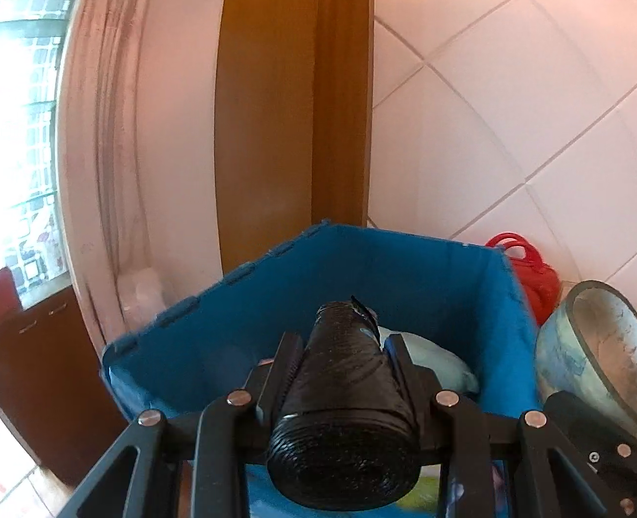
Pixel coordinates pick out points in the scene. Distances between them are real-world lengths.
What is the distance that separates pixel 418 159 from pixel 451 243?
26.9 cm

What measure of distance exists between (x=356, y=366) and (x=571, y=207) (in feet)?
2.834

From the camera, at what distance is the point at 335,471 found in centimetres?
6.4

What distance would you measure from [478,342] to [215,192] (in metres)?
0.756

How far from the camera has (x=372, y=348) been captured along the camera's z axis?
0.105 m

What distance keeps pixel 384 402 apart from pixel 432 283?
0.599 m

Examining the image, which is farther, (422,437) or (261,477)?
(261,477)

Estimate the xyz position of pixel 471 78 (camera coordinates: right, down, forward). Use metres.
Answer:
(0.385, -0.471, 0.603)

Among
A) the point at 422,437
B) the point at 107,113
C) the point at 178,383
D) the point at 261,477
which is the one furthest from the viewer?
the point at 107,113

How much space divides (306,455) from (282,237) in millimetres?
728

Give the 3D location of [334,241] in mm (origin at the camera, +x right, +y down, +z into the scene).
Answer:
(37, -39, 676)

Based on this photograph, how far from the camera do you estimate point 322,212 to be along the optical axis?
0.736m

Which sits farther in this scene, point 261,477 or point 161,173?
point 161,173

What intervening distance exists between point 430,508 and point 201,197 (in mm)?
1108

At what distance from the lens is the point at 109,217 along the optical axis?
3.195 ft

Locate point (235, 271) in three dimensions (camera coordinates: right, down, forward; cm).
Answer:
(-11.6, 1.7, 40.9)

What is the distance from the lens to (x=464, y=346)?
608 mm

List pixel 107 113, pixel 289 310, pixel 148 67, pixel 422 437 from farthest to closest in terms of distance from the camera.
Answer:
pixel 148 67, pixel 107 113, pixel 289 310, pixel 422 437

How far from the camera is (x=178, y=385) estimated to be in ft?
0.980

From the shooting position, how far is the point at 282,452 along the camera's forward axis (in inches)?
2.49

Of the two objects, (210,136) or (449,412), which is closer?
(449,412)

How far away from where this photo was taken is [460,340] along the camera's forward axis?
62.7cm

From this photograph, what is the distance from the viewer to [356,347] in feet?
0.347
